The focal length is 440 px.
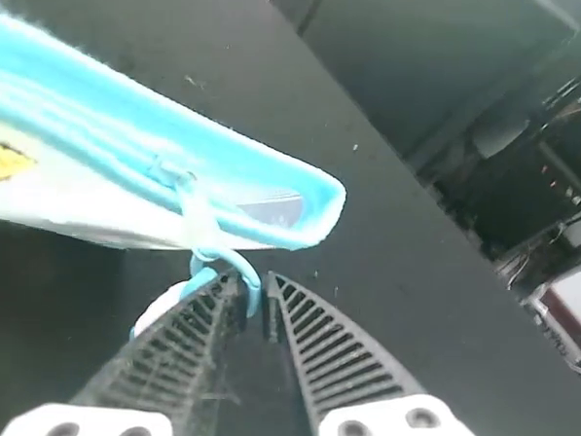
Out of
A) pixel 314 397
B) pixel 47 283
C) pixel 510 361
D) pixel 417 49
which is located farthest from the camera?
pixel 417 49

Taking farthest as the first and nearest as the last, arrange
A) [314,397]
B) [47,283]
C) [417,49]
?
1. [417,49]
2. [47,283]
3. [314,397]

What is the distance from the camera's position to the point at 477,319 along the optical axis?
402 millimetres

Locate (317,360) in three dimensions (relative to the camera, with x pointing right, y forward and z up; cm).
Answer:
(0.6, 9.7, -3.1)

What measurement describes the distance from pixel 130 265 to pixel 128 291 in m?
0.02

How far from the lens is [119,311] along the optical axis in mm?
280

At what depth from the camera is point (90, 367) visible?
0.26 meters

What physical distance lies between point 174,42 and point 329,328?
1.331 feet

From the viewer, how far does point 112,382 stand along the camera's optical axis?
8.6cm

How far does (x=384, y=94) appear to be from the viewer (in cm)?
80.5

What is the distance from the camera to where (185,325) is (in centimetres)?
10.5

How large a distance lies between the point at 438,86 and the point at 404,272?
484 mm

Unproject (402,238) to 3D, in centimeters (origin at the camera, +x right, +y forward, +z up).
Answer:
(10.5, 41.7, -2.0)

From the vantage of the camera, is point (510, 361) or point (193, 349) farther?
point (510, 361)

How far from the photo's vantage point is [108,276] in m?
0.29

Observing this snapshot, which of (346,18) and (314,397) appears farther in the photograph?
(346,18)

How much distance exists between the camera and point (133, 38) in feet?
1.36

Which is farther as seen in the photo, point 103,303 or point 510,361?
point 510,361

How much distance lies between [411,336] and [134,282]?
0.22m

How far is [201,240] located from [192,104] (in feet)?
0.94

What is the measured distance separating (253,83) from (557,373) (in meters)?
0.40

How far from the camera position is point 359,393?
8.9 centimetres

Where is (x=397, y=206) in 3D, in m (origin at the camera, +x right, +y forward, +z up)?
(0.106, 0.438, 0.011)
